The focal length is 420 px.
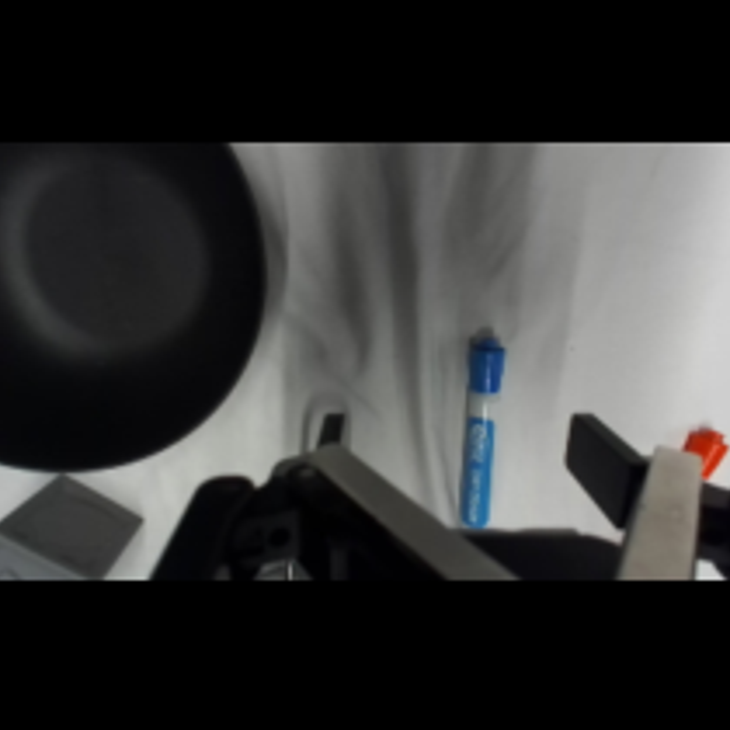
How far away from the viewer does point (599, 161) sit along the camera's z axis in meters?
0.223

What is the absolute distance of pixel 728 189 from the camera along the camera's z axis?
23.1 centimetres

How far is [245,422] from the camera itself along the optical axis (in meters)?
0.247

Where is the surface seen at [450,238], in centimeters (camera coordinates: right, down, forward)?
(4.6, -6.9, 22.8)

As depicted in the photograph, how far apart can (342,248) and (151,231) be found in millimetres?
98

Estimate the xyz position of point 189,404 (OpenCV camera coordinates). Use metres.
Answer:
(-0.079, 0.018, 0.192)

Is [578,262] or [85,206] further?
[578,262]

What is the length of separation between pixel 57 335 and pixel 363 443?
175mm

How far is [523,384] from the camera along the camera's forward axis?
0.251 meters

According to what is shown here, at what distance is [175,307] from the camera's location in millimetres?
227

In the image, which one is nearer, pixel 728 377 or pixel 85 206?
pixel 85 206

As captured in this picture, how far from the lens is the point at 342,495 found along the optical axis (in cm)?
9.3

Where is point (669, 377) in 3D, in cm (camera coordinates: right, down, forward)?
(18.7, 0.8, 25.5)

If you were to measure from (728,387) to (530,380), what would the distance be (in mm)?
129

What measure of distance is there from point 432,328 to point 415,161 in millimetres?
89

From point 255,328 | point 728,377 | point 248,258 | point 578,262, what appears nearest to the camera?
point 255,328

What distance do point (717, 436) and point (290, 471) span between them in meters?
0.288

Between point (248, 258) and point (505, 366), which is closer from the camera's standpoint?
point (248, 258)

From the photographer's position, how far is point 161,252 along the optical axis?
0.724ft

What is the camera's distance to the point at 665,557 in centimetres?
7.2

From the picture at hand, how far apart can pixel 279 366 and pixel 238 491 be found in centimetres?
14.5

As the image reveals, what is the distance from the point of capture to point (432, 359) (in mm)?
244

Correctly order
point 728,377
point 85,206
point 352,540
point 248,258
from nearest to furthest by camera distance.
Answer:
point 352,540 < point 248,258 < point 85,206 < point 728,377
